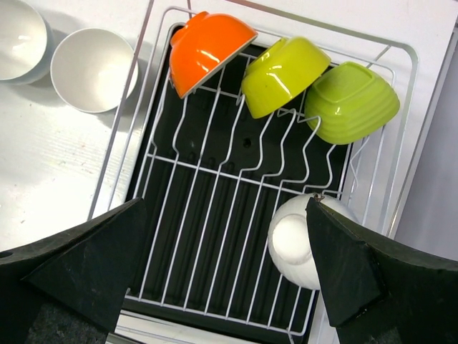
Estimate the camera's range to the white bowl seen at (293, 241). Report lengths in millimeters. 306 millimeters
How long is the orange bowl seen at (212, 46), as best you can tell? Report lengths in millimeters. 94 millimeters
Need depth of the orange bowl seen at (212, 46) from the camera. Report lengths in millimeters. 284 millimeters
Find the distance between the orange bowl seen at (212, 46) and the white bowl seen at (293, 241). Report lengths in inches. 8.7 inches
